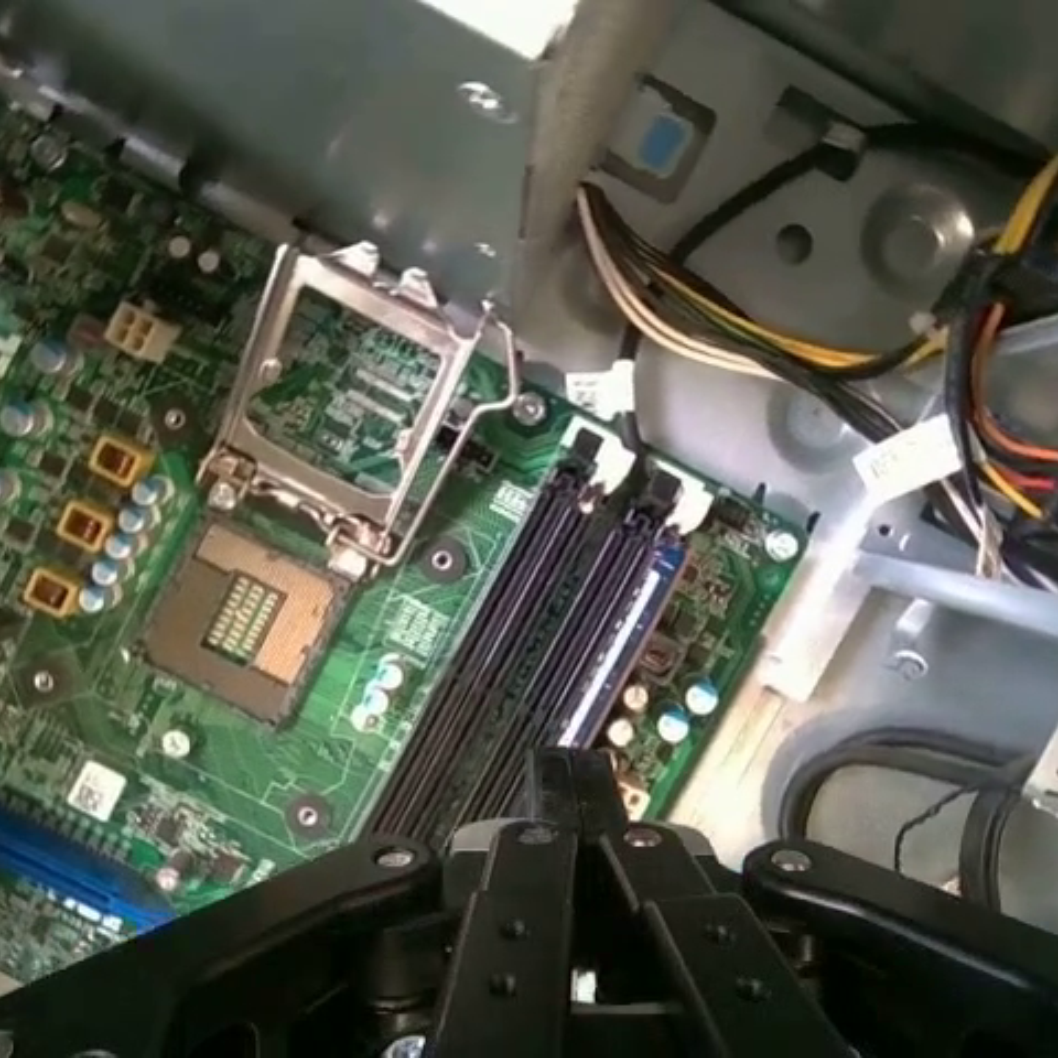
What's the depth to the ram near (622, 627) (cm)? 20.3
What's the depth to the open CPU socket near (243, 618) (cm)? 21.9
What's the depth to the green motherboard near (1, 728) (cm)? 22.1
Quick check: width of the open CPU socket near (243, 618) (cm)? 4.2
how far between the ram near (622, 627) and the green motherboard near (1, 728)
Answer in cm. 16.0
